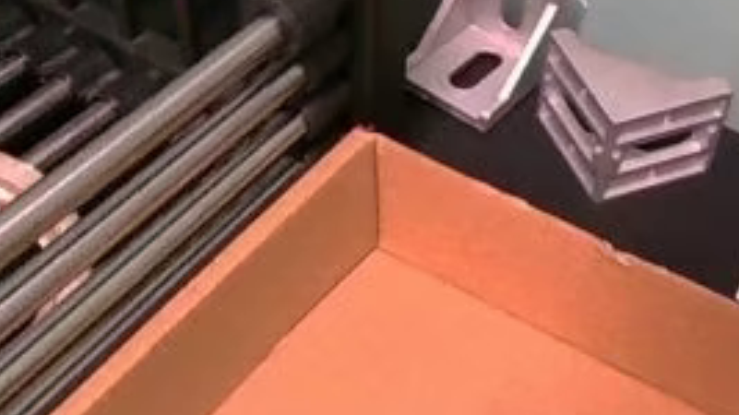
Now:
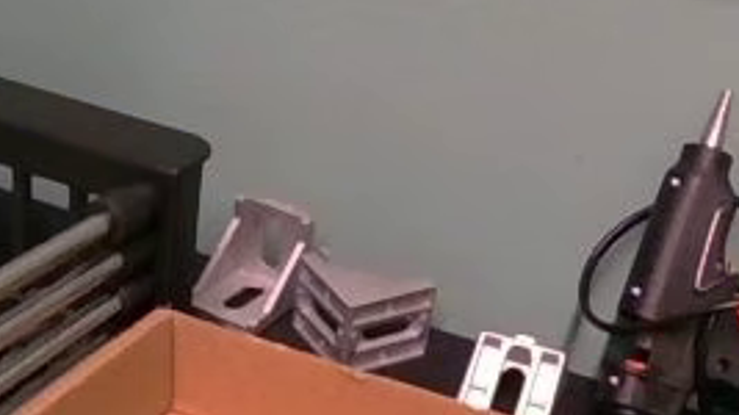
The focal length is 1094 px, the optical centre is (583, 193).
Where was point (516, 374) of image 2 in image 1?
out of view
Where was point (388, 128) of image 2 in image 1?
out of view
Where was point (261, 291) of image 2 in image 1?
[498, 62]
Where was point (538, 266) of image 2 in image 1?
out of view
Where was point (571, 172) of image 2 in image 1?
out of view
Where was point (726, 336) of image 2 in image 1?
out of view
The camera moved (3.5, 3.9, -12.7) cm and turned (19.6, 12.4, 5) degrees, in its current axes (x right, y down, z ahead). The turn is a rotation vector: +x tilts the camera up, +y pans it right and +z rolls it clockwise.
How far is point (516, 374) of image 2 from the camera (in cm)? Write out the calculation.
Same point in image 1: out of view, so can't triangulate
Depth by eye ≈ 41.0 cm
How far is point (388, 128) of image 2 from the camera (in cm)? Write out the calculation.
Same point in image 1: out of view, so can't triangulate
Depth by eye ≈ 44.9 cm
